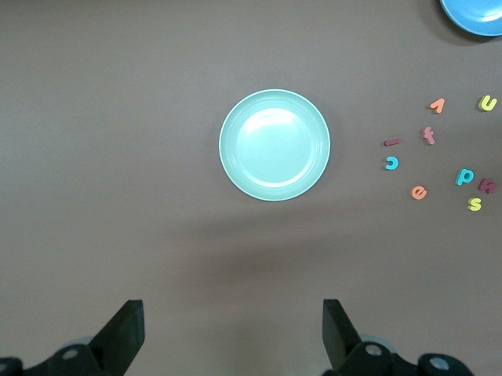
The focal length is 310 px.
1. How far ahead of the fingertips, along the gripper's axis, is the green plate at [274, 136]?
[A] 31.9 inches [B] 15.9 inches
B
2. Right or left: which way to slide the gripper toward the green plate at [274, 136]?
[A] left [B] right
B
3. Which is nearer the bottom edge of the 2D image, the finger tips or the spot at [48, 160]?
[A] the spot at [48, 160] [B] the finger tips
B
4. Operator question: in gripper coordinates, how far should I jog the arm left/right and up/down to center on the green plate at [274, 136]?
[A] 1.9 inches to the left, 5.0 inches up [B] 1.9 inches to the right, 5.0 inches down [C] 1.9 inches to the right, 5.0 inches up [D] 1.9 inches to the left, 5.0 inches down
C
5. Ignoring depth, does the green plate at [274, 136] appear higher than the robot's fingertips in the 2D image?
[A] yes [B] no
A
